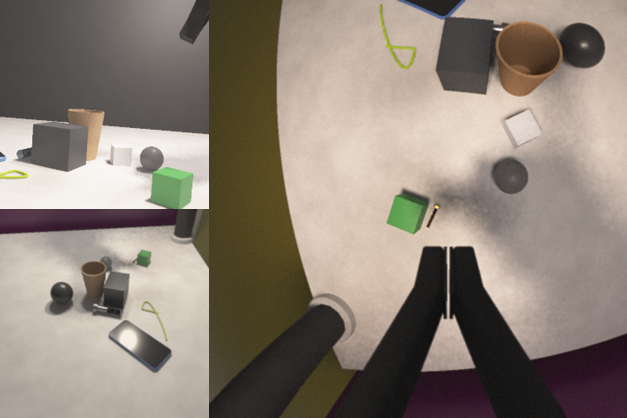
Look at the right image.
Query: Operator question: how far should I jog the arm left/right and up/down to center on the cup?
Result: right: 104 millimetres, then up: 108 millimetres
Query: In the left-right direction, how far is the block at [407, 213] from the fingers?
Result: left: 49 millimetres
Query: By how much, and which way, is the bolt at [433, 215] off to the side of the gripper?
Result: left: 19 millimetres
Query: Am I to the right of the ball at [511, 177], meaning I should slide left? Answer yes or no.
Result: no
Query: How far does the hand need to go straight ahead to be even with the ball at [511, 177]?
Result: 174 millimetres
